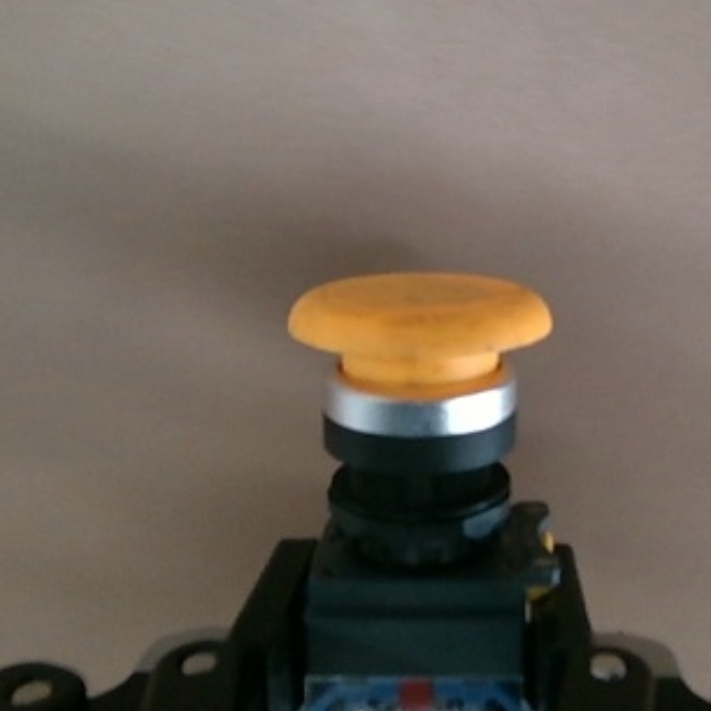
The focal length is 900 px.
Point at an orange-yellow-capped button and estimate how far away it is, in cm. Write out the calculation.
Position in the image: (419, 331)
Edge pixels: (291, 333), (547, 333)
Size in the image = 547 - 291 = 256 px
Physical size ≈ 4.2 cm
Depth = focal length × physical size / size in the image = 900 × 4.2 / 256 = 14.8 cm
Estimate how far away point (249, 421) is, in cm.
22.8
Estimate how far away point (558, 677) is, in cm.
12.0
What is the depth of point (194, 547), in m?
0.233
